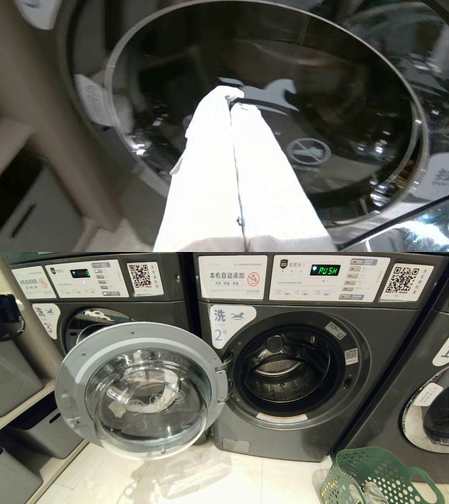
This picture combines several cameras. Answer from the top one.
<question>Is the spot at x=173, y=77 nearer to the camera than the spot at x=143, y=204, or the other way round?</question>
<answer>The spot at x=173, y=77.</answer>
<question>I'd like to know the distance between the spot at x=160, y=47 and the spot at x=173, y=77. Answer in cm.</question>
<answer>5.1 cm.</answer>
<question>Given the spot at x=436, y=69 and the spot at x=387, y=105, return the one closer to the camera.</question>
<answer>The spot at x=436, y=69.</answer>
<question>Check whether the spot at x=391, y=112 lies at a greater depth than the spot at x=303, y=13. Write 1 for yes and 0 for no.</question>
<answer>1</answer>
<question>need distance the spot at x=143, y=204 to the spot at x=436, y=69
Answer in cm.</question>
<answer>61.3 cm.</answer>
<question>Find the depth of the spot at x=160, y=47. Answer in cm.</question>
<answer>45.8 cm.</answer>
